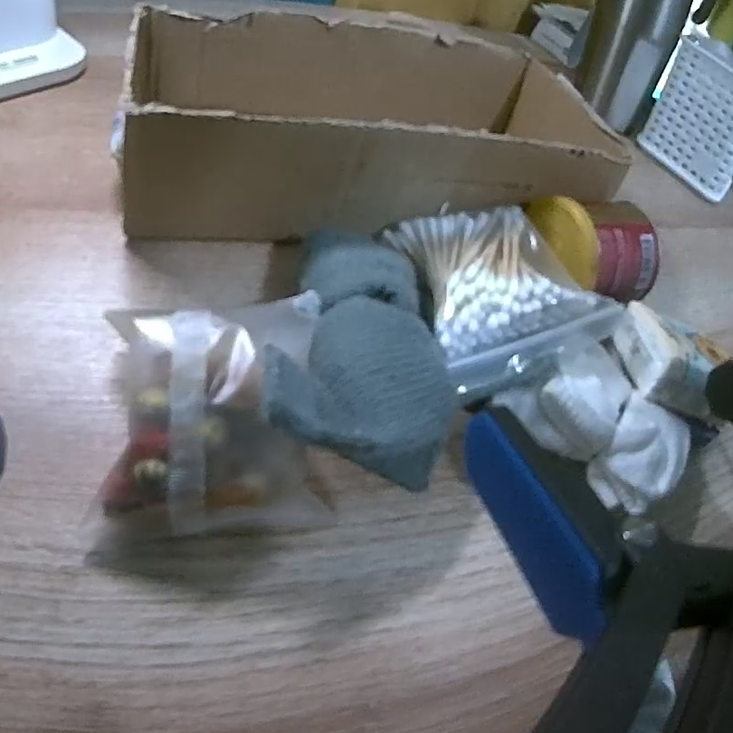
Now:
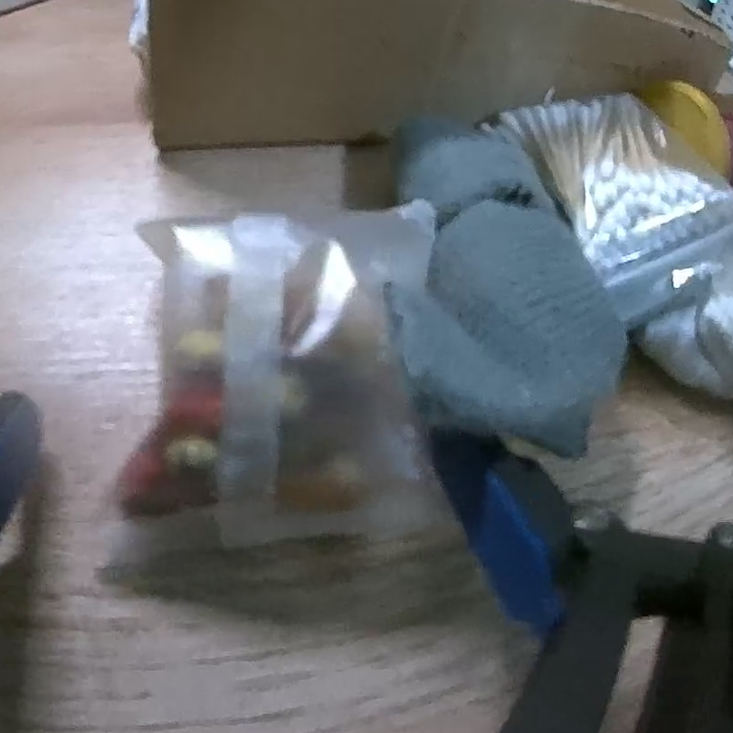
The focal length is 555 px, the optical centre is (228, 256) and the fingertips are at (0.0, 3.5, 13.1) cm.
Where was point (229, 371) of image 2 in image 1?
[172, 415]
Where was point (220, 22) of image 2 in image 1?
[176, 152]
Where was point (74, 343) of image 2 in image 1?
[50, 379]
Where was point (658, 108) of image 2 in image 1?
[540, 219]
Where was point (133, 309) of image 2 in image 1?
[95, 358]
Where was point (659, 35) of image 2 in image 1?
[547, 158]
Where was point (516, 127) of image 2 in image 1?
[410, 234]
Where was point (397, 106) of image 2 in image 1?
[310, 216]
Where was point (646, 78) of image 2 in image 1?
[536, 193]
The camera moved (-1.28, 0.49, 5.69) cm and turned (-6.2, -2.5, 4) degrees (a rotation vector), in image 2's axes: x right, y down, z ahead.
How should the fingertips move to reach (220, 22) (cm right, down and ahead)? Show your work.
In image 1: (176, 152)
Lens distortion: too large to triangulate
Depth ~ 14.7 cm
Right of the camera ~ -0.2 cm
Down from the camera ~ -6.6 cm
From the fingertips = (right, down, depth) - fingertips = (-0.2, -6.6, 14.7) - (0.0, 3.5, 13.1) = (-0.2, -10.1, 1.6) cm
If I closed now, would that point be between the fingertips? no
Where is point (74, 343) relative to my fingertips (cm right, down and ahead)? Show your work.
In image 1: (50, 379)
Lens distortion: too large to triangulate
Depth ~ 13.9 cm
Right of the camera = (x - centre x) * depth / focal length = (74 - 228) * 13.9 / 555 = -3.9 cm
Down from the camera = (y - centre y) * depth / focal length = (343 - 256) * 13.9 / 555 = 2.2 cm
From the fingertips = (right, down, depth) - fingertips = (-3.9, 2.2, 13.9) - (0.0, 3.5, 13.1) = (-3.9, -1.3, 0.8) cm
If I closed now, would that point be between the fingertips? maybe
